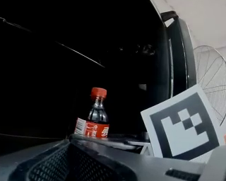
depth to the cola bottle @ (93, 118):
18cm
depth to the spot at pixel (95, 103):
21cm
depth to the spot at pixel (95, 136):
17cm
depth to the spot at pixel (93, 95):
21cm
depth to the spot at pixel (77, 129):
18cm
